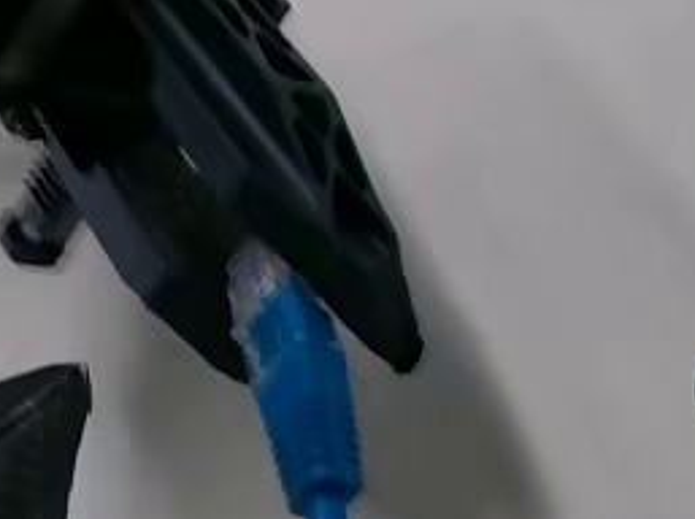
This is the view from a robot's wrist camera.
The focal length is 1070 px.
Q1. Which is farther from the spot the photo was taken from, pixel (344, 241) or pixel (25, 109)?
A1. pixel (25, 109)

Q2. Pixel (225, 47) and pixel (298, 417): distance (meters)?
A2. 0.055 m

Q3. camera to pixel (598, 68) distance pls
(Unit: meters)
A3. 0.264 m

Q4. Depth ordering question: pixel (328, 112) in front of pixel (455, 347) relative to the camera? True or false?
A4. true

Q5. Range to pixel (225, 47) (meters)?
A5. 0.152 m

